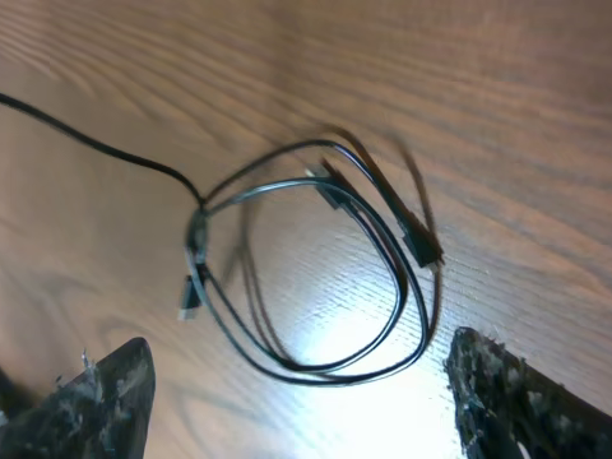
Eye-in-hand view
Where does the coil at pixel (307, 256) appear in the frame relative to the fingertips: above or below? Above.
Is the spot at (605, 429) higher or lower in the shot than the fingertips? Lower.
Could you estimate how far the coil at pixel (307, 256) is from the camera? 29cm.
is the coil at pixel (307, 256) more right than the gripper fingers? Yep.
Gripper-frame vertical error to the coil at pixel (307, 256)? Down 7cm.
